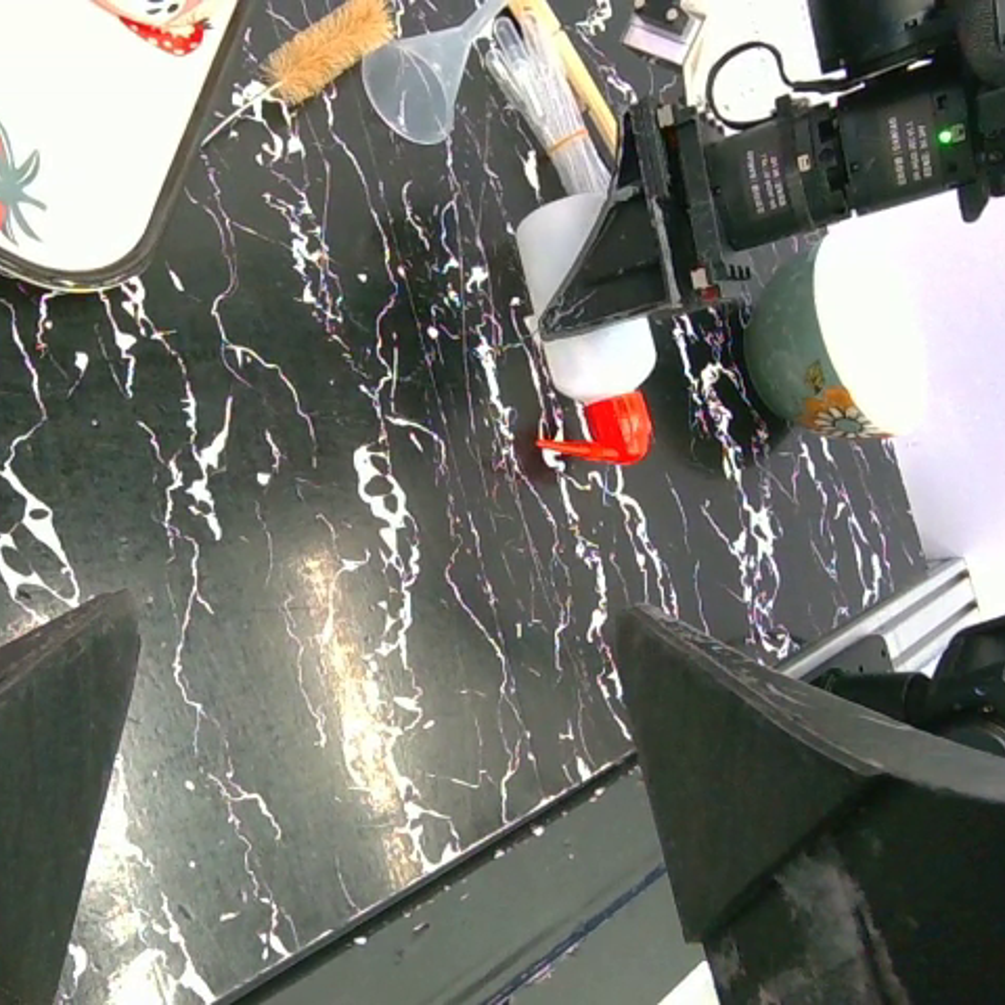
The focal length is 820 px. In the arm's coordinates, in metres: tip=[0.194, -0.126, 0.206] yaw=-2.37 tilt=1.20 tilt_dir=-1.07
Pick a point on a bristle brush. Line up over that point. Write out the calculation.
Bristle brush: at (329, 47)
Where the gripper would land: (88, 664)
Gap right in the image ≈ 0.081 m
Gap up in the image ≈ 0.309 m
Image right, in the arm's axes = (cos(yaw), sin(yaw)) = (cos(-2.37), sin(-2.37)) = (-0.717, -0.697)
Image up, in the arm's axes = (-sin(yaw), cos(yaw)) = (0.697, -0.717)
Move = gap right · image right + gap up · image up = 0.081 · (-0.717, -0.697) + 0.309 · (0.697, -0.717) = (0.157, -0.278) m
Goal = tip + move = (0.194, -0.126) + (0.157, -0.278) = (0.351, -0.404) m
Distance to move = √(0.157² + (-0.278)²) = 0.319 m
Already lined up (within 0.02 m)? 0.319 ≥ 0.02, so no
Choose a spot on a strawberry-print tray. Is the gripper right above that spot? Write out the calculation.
Strawberry-print tray: at (26, 130)
Where the gripper would land: (88, 664)
Gap right in the image ≈ -0.048 m
Gap up in the image ≈ 0.210 m
Image right, in the arm's axes = (cos(yaw), sin(yaw)) = (cos(-2.37), sin(-2.37)) = (-0.717, -0.697)
Image up, in the arm's axes = (-sin(yaw), cos(yaw)) = (0.697, -0.717)
Move = gap right · image right + gap up · image up = -0.048 · (-0.717, -0.697) + 0.210 · (0.697, -0.717) = (0.181, -0.117) m
Goal = tip + move = (0.194, -0.126) + (0.181, -0.117) = (0.375, -0.243) m
Distance to move = √(0.181² + (-0.117)²) = 0.216 m
Lined up (within 0.02 m)? 0.216 ≥ 0.02, so no
